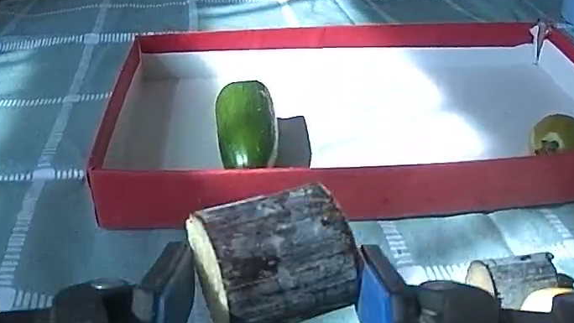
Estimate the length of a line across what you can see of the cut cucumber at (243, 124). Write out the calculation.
Actual size ≈ 3.2 cm
Opposite edges: (216, 127), (276, 122)
Size in pixels = √((276 − 216)² + (127 − 122)²) = 60 px
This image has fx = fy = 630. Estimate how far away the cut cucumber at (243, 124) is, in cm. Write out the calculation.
Distance = focal length × actual size ÷ size in pixels = 630 × 3.2 ÷ 60 = 33.6 cm
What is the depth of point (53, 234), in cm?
28.5
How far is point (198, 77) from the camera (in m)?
0.444
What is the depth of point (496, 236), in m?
0.288
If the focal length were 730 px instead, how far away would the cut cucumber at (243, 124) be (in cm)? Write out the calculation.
Distance = focal length × actual size ÷ size in pixels = 730 × 3.2 ÷ 60 = 38.9 cm
